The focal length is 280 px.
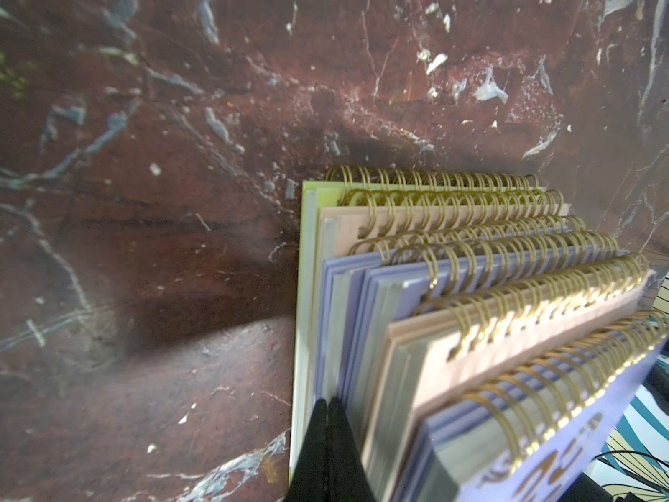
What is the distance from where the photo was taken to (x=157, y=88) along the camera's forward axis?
80 millimetres

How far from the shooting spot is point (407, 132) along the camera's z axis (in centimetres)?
12.5

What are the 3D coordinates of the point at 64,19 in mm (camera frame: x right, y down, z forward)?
(-67, -53, 67)

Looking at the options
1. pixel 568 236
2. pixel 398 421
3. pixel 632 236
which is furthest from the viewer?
pixel 632 236

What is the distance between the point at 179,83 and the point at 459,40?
0.380 ft

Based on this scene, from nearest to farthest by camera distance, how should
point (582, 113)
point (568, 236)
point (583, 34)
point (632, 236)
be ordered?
point (568, 236) → point (583, 34) → point (582, 113) → point (632, 236)

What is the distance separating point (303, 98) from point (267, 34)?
20 mm

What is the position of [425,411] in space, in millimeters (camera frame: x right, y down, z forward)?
(23, 39, 73)

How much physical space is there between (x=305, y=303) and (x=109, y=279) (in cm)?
6.8

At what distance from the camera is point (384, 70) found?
111 mm

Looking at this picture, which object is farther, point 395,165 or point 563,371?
point 395,165

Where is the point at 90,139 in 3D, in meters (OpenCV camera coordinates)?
(-0.068, -0.029, 0.076)

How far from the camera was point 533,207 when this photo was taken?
0.488ft

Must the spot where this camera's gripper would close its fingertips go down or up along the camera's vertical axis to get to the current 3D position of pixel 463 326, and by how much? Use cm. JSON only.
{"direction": "up", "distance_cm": 3.3}

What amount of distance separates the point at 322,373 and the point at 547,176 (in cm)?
19.0

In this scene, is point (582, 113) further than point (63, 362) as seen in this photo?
Yes

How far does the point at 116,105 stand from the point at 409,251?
94mm

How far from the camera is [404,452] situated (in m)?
0.074

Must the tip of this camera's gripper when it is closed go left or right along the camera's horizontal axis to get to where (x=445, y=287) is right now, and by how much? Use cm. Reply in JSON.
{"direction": "right", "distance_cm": 3.4}

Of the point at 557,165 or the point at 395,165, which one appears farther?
the point at 557,165

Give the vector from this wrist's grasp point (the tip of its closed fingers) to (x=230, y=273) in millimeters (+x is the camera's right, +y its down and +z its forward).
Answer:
(-37, -42, 11)

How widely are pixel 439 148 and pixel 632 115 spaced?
7.91 inches

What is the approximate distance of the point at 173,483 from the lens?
0.122m

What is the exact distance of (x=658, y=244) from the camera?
34.8 cm

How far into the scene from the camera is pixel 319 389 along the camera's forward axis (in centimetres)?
10.6

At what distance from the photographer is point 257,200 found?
0.336 feet

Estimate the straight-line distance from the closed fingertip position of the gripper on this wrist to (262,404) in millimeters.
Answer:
52
